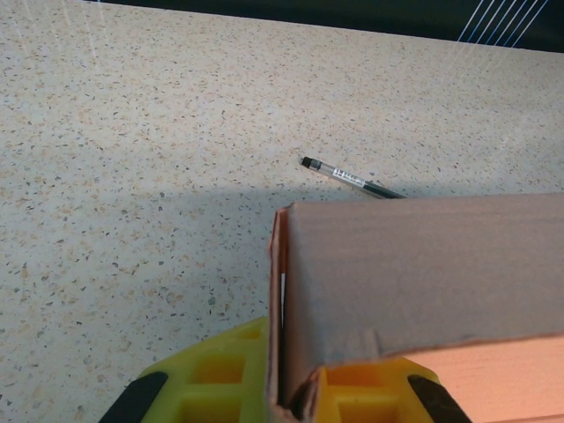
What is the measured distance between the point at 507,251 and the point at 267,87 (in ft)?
0.971

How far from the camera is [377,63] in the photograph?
1.351 feet

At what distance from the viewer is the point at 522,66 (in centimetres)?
49.6

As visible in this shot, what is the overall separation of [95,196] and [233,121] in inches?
5.00

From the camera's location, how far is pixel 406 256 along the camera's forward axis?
0.242 ft

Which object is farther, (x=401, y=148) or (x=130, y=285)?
(x=401, y=148)

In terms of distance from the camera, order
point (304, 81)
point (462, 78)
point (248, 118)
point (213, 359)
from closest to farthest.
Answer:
point (213, 359) < point (248, 118) < point (304, 81) < point (462, 78)

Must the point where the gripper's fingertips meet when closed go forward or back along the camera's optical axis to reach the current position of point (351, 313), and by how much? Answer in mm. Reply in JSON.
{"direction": "back", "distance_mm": 32}

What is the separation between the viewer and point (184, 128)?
0.279 metres

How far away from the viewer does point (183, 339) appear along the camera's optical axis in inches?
7.24

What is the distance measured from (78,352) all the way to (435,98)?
408 mm

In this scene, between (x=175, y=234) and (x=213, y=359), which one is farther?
(x=175, y=234)

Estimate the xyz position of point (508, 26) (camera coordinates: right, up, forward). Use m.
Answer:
(0.351, 0.285, 0.526)

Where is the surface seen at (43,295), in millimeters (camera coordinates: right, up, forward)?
(-128, -45, 182)

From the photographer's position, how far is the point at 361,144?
313 millimetres

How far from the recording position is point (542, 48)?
1.899ft

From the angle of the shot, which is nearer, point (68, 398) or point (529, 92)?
point (68, 398)

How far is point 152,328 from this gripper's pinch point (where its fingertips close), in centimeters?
11.9

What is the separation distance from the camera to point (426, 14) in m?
0.483

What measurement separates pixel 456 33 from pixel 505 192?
1.077 ft

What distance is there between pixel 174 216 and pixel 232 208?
4.0cm

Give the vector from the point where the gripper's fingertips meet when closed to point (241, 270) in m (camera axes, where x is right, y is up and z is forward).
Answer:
(-0.027, -0.003, 0.122)

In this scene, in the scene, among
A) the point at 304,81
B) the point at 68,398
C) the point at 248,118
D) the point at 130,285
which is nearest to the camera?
the point at 68,398

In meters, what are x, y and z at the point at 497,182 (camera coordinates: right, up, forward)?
(0.203, 0.027, 0.321)

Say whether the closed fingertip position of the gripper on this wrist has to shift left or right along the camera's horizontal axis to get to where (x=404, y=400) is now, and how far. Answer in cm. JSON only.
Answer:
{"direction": "right", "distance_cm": 1.9}

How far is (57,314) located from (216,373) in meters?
0.151

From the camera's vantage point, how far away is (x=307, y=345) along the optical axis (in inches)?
2.35
